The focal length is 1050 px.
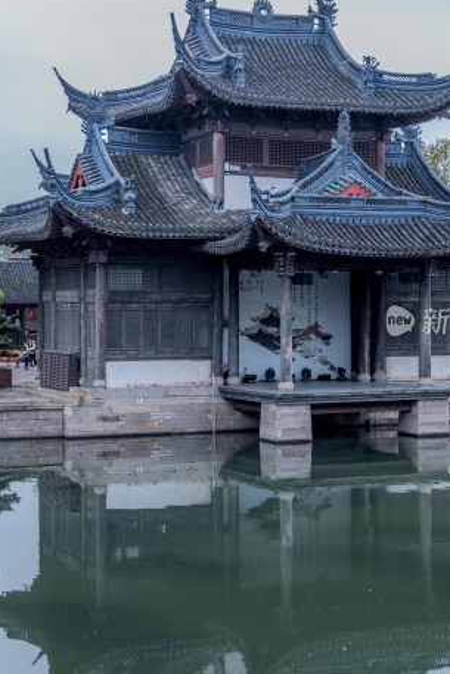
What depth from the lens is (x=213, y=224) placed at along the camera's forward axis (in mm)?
22433

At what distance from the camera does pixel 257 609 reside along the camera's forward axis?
10.6 meters

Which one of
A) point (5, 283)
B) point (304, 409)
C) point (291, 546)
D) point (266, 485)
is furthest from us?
point (5, 283)

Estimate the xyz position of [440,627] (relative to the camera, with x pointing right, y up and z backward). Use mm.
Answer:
(2056, -2774, -10046)

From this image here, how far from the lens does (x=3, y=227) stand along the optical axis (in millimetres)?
26349

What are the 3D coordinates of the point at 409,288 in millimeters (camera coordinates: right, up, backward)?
(4291, 1134, -24360)

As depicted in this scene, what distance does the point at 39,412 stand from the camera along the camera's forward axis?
2145 centimetres

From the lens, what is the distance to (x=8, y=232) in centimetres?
2534

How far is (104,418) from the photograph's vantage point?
21.9m

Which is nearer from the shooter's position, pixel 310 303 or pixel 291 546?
pixel 291 546

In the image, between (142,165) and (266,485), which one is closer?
(266,485)

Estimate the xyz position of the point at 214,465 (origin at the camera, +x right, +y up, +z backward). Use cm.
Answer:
(-19, -233, -1907)

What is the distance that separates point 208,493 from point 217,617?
20.3 feet

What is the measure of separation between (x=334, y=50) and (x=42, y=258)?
895cm

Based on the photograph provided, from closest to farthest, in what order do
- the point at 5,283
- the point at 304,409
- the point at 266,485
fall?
the point at 266,485 → the point at 304,409 → the point at 5,283

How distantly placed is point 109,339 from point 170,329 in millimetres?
1386

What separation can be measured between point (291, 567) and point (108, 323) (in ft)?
36.9

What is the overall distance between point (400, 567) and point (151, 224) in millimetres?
11677

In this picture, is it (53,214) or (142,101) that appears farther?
(142,101)

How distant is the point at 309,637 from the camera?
9.71 meters

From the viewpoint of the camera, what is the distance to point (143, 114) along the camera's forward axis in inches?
980

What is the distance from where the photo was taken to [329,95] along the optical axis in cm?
2424

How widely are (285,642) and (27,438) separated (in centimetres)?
1269
